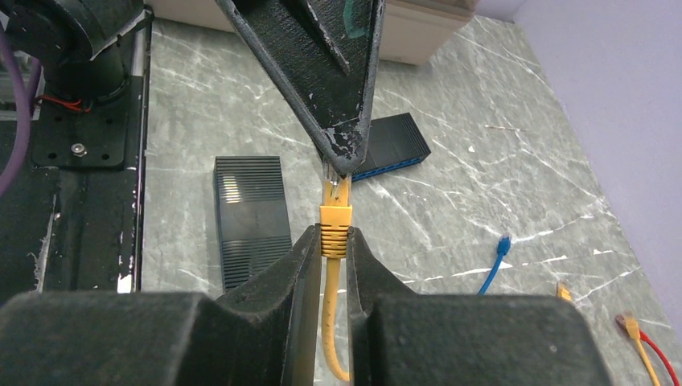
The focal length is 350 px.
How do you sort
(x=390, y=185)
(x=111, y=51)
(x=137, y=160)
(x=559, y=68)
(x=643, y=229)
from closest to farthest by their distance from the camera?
1. (x=111, y=51)
2. (x=137, y=160)
3. (x=390, y=185)
4. (x=643, y=229)
5. (x=559, y=68)

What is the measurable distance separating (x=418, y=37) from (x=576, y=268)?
40.5 cm

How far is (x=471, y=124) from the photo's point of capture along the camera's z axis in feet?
1.827

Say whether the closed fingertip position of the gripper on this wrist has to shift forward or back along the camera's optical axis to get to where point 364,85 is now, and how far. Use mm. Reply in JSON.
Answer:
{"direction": "back", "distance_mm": 22}

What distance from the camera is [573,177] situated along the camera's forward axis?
597 mm

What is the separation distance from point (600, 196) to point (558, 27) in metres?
0.345

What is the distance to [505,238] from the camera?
463 millimetres

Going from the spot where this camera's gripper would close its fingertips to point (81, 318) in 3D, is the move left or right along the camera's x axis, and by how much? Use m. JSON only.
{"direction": "left", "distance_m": 0.019}

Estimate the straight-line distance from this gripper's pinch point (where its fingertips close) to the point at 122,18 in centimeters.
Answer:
27.3

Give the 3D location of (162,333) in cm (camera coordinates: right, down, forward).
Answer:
(-1.7, 1.3, 3.1)

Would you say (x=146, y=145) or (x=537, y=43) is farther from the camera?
(x=537, y=43)

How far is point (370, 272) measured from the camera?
3.69 inches

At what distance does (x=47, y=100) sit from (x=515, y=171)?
0.596m

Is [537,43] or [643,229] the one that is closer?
[643,229]

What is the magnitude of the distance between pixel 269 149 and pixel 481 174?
0.311 m

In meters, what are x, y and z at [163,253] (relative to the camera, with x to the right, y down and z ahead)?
(-0.170, 0.058, 0.321)

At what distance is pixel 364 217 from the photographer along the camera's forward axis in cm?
41.4

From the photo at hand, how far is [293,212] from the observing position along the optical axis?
38.5cm

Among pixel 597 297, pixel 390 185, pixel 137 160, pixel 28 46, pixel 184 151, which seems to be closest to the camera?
pixel 28 46

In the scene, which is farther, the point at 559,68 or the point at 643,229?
the point at 559,68

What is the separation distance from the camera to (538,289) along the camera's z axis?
464 millimetres

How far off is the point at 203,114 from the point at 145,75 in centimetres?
7.5

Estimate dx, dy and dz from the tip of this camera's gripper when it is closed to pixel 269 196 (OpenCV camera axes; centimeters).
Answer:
(-7.3, -1.3, 20.5)

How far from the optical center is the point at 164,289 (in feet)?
1.013

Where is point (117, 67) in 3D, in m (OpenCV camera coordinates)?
(-0.224, -0.120, 0.337)

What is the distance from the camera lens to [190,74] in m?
0.411

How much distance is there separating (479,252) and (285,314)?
0.434 meters
